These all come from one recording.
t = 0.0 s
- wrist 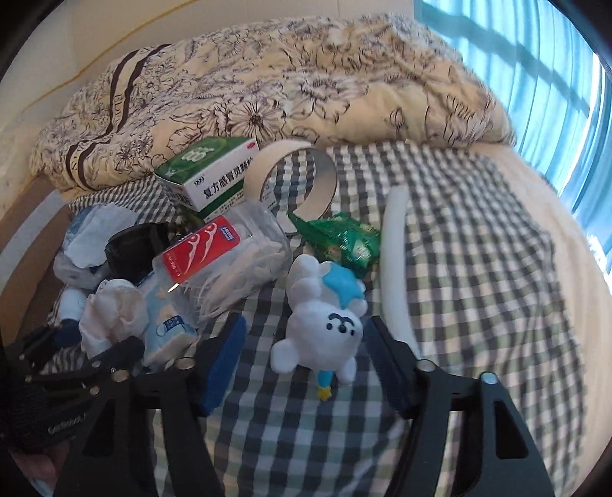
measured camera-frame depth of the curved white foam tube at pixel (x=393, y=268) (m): 0.166
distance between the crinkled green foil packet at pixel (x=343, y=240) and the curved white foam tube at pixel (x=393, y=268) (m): 0.046
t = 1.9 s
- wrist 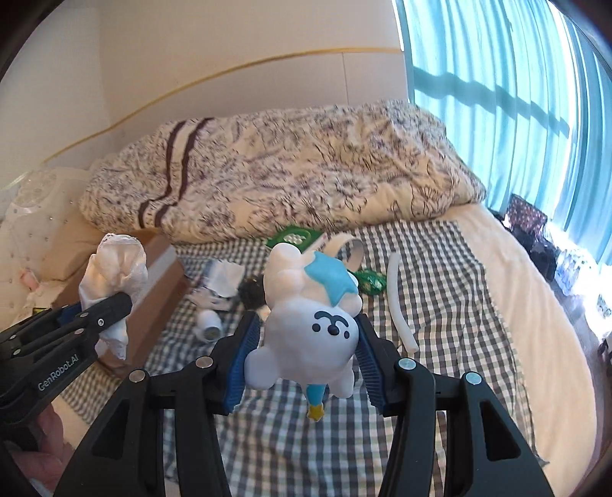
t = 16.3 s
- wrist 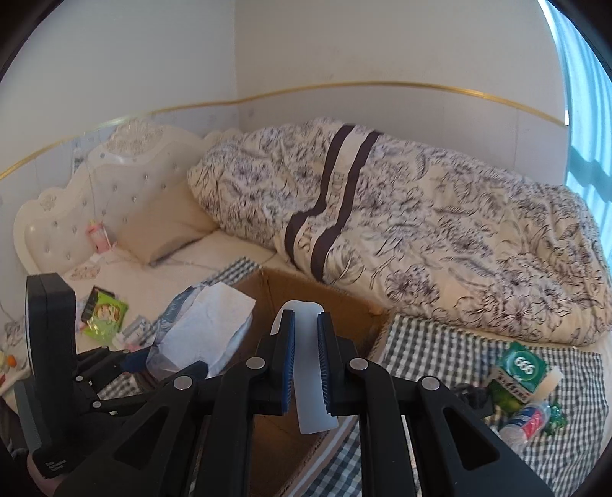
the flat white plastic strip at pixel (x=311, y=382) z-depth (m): 0.111
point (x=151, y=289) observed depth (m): 0.563
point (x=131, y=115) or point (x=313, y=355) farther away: point (x=131, y=115)
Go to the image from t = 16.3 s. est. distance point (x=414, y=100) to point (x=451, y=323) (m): 1.028
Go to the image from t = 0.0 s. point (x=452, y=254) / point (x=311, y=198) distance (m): 0.145
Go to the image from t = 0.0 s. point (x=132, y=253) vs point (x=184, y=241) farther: point (x=132, y=253)
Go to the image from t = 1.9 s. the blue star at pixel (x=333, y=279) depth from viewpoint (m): 0.103
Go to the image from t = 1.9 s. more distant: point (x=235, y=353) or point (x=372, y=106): point (x=372, y=106)
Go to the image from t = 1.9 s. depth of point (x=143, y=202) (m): 0.654
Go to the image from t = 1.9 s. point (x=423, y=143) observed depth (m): 0.563
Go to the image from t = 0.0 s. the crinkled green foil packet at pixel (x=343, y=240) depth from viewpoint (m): 0.156
